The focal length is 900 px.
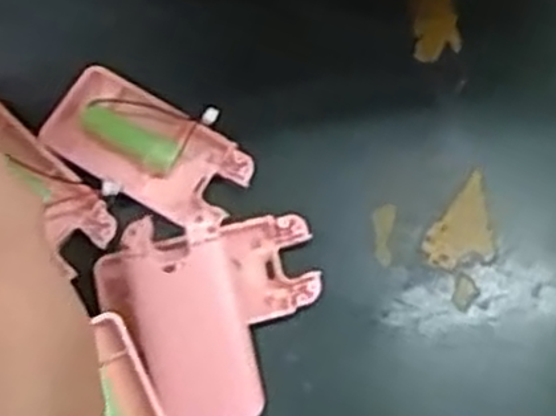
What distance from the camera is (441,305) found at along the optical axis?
41.7 centimetres

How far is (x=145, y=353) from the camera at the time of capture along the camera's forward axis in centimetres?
39.6

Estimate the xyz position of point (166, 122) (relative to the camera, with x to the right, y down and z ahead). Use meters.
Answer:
(-0.052, -0.041, 0.436)

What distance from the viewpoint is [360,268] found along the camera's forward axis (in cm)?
42.2

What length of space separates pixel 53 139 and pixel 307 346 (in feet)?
0.491

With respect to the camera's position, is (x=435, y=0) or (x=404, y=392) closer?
(x=404, y=392)

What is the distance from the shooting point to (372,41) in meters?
0.451

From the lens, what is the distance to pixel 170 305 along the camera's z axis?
0.391 meters

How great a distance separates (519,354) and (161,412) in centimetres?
16.0

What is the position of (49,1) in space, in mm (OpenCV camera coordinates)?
(-108, -99, 438)

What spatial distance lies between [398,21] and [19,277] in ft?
0.789

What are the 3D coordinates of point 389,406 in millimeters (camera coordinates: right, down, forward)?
(51, 88, 409)

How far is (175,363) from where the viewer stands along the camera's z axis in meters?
0.395

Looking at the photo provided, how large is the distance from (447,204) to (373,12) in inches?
4.23

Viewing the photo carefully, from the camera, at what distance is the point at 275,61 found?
0.454 metres

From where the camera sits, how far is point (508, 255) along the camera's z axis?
0.420 meters

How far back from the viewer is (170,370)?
15.54 inches

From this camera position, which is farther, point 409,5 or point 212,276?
point 409,5

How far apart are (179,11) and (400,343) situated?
19.6 cm

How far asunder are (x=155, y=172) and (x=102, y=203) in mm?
28
